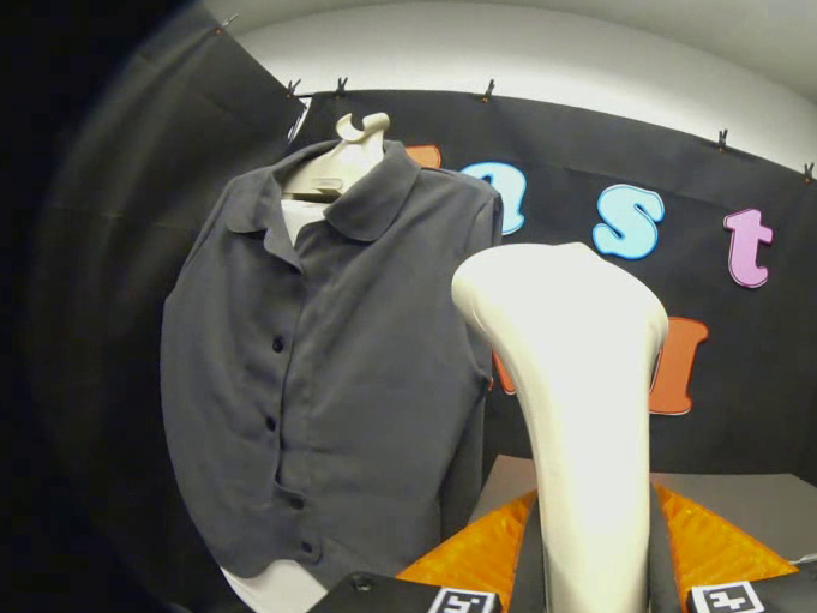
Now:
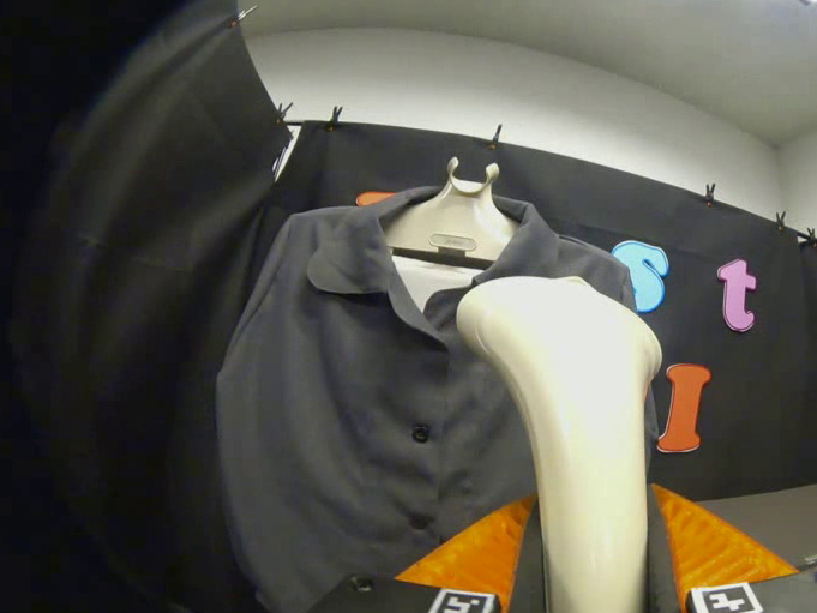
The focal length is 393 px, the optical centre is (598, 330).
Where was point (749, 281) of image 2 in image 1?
[763, 233]
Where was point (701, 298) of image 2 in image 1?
[702, 247]
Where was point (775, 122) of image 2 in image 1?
[815, 78]
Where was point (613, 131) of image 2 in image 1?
[638, 84]
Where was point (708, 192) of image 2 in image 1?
[720, 138]
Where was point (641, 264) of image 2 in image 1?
[631, 208]
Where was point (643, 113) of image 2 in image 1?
[672, 66]
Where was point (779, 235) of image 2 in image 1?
[805, 187]
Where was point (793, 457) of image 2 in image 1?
[803, 433]
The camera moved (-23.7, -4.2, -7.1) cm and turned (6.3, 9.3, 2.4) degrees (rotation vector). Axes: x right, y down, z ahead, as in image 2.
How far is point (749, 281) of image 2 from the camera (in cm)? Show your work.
In image 1: (763, 233)
Lens distortion: too large to triangulate
Estimated depth ≈ 146.6 cm
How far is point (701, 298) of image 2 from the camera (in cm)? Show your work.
In image 1: (702, 247)
Lens distortion: too large to triangulate
Estimated depth ≈ 136.0 cm
